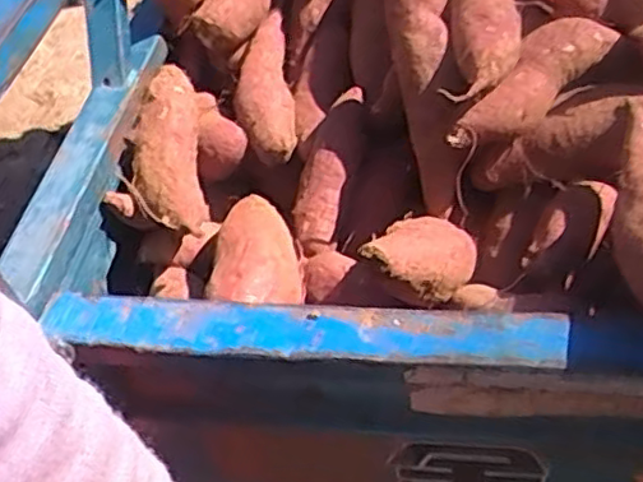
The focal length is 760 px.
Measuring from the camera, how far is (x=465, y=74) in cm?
53.6

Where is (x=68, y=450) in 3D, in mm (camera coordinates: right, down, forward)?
(-90, 74, 270)

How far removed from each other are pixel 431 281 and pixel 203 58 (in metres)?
0.33

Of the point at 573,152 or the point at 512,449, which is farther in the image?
the point at 573,152

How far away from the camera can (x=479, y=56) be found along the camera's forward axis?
0.52 metres

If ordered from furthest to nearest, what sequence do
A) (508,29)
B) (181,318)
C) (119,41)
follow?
(119,41) > (508,29) > (181,318)

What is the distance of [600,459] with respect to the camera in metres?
0.49

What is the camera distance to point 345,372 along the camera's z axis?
445 mm

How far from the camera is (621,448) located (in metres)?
0.48

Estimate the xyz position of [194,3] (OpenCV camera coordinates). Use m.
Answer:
(-0.112, -0.209, 0.674)

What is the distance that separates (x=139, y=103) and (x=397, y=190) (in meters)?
0.23

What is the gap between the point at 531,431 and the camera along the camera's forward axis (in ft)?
1.58

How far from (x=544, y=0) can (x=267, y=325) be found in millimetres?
349

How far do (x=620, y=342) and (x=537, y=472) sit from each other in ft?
0.44

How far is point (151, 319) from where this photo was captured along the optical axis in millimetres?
472

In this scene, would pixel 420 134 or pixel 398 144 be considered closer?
pixel 420 134

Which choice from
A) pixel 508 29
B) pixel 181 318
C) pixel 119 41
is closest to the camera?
pixel 181 318

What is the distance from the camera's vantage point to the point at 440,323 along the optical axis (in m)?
0.44

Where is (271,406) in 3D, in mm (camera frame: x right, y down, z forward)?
(-34, 111, 514)

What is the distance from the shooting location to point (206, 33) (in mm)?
689

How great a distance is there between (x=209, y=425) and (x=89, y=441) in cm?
28.4

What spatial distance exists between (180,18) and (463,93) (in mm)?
297

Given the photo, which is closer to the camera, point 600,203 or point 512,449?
point 512,449
